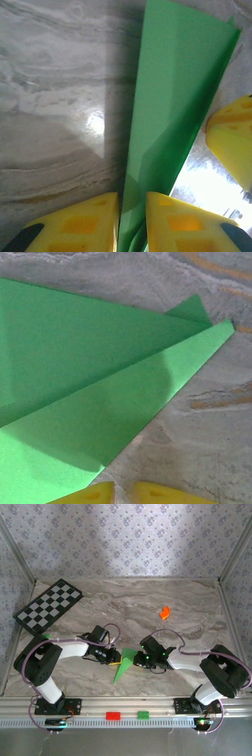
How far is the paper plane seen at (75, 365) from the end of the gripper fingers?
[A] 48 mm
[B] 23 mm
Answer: A
